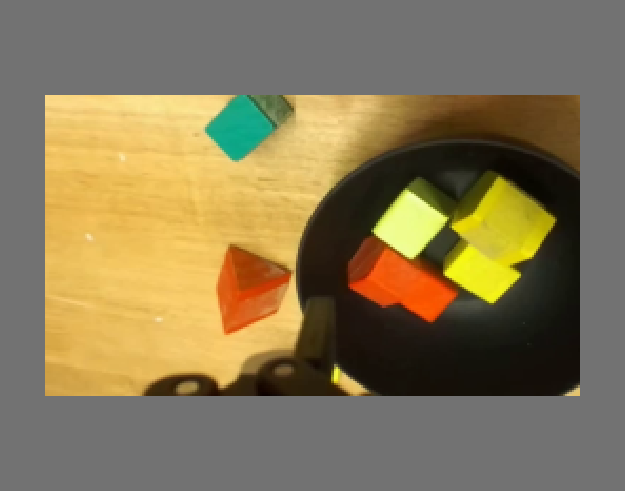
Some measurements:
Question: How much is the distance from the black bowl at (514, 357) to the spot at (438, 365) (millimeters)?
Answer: They're about 48 mm apart.

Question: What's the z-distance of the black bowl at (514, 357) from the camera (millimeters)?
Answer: I'd estimate 307 mm.

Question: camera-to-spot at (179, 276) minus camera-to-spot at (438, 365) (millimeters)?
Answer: 67 mm farther.

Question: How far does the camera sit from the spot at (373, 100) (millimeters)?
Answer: About 289 mm.

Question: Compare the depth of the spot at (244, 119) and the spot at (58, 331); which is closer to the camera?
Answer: The spot at (244, 119).

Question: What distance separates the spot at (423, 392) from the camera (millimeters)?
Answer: Looks like 312 mm.

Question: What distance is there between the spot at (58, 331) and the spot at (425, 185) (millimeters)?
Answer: Just about 325 mm.

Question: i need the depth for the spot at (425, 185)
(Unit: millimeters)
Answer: That's 295 mm.

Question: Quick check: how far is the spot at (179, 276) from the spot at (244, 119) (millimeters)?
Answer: Best guess: 153 mm.

